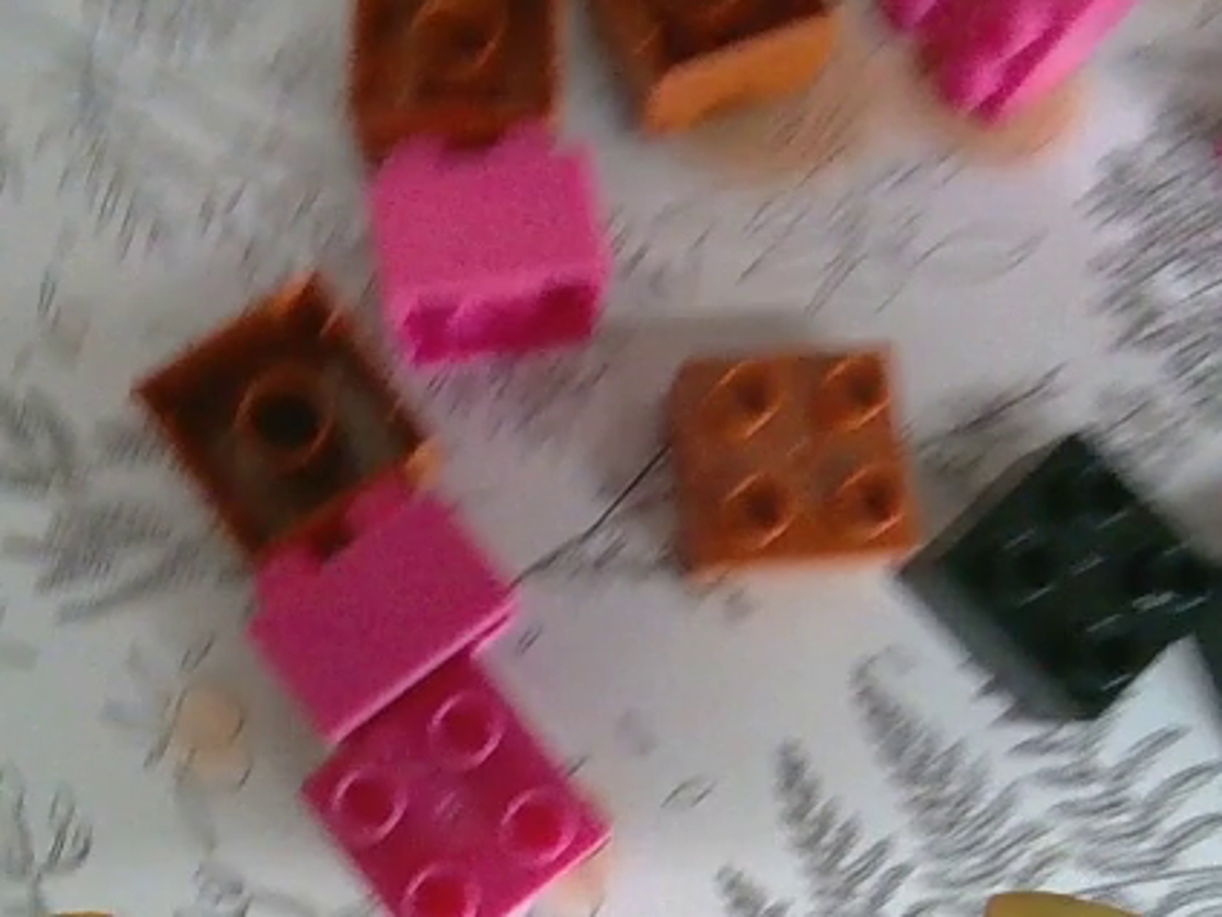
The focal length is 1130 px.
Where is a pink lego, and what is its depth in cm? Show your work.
Pixel: (494, 252)
Endpoints: (380, 258), (599, 228)
Apparent size = sqrt((599 - 380)**2 + (258 - 228)**2) = 221 px
Physical size ~ 3.0 cm
Distance = focal length * physical size / apparent size = 1130 * 3.0 / 221 = 15.3 cm
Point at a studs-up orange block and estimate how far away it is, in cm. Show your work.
Pixel: (794, 474)
Endpoints: (676, 469), (903, 451)
Apparent size = sqrt((903 - 676)**2 + (469 - 451)**2) = 228 px
Physical size ~ 3.3 cm
Distance = focal length * physical size / apparent size = 1130 * 3.3 / 228 = 16.4 cm
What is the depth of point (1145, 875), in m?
0.17
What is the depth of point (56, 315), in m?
0.18
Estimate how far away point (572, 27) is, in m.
0.19
